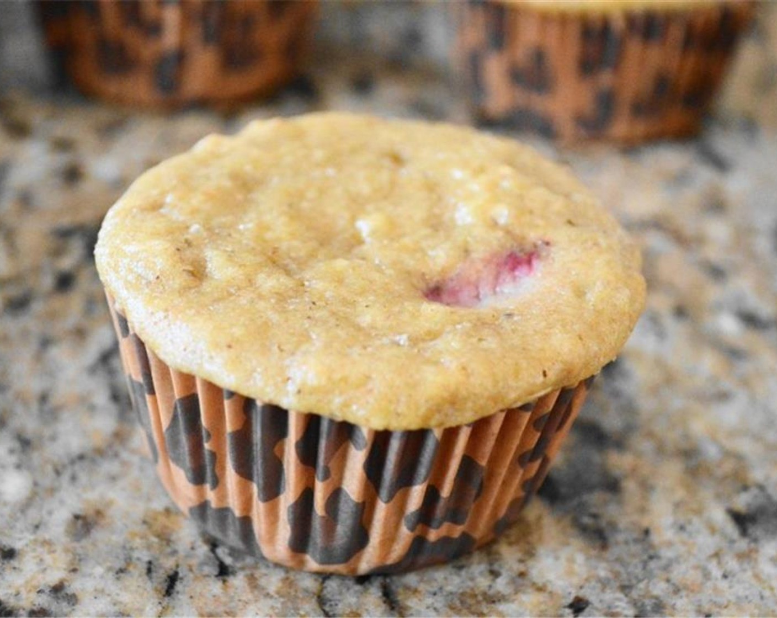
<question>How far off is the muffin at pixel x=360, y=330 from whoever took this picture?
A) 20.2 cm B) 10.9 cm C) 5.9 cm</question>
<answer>A) 20.2 cm</answer>
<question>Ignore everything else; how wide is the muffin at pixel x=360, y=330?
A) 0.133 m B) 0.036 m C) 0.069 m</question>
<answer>C) 0.069 m</answer>
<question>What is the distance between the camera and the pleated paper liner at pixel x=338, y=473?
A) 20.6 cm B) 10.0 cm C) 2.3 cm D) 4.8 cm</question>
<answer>A) 20.6 cm</answer>
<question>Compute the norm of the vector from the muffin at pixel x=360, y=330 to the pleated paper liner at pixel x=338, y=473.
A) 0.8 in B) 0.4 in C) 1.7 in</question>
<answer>A) 0.8 in</answer>
